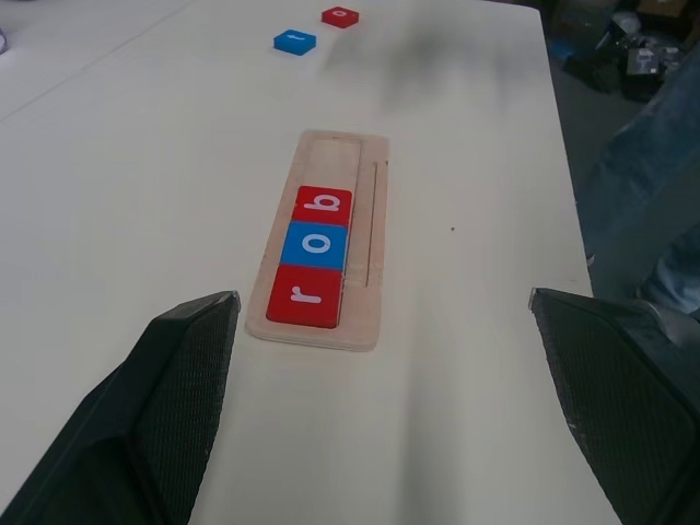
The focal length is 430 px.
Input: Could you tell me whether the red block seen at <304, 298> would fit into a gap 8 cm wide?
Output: yes
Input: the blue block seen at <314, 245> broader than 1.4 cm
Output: yes
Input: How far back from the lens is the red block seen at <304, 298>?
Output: about 21.5 cm
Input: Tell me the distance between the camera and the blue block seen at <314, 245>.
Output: about 23.7 cm
